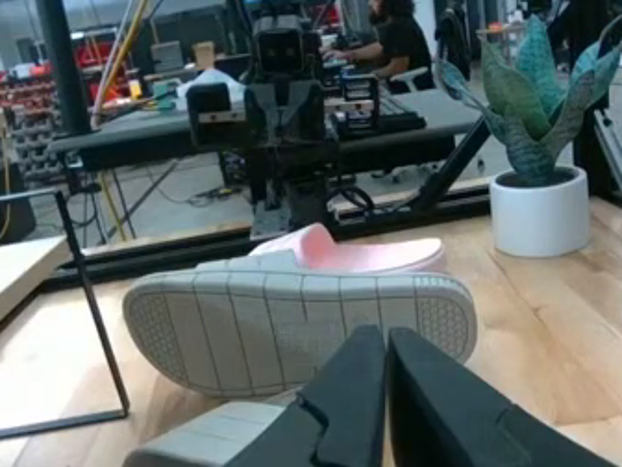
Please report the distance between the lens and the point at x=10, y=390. 22.3 inches
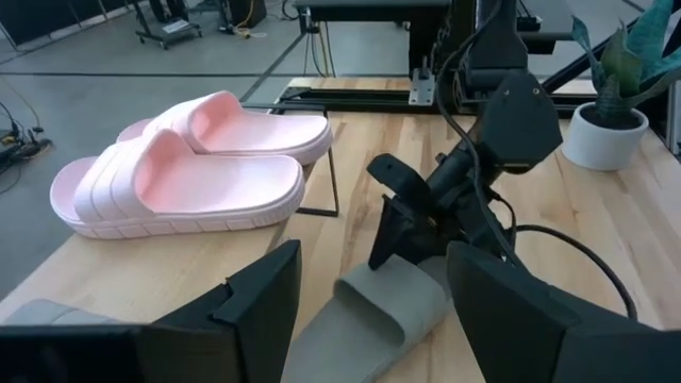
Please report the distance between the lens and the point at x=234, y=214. 11.9 inches
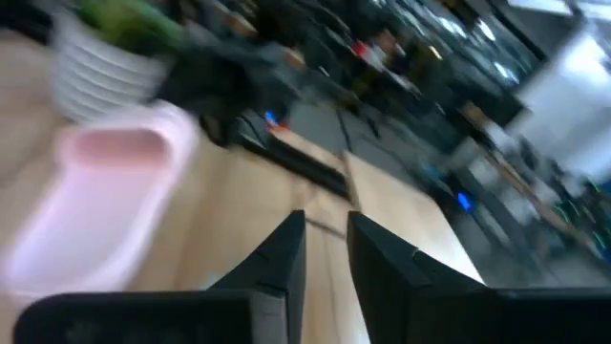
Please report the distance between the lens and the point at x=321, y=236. 21.1 inches
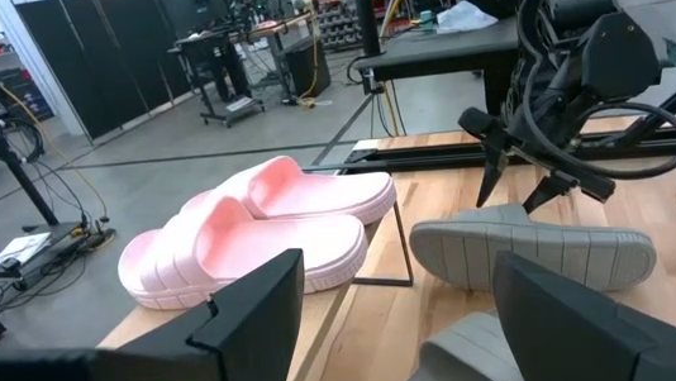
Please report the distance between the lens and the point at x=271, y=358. 3.1 inches
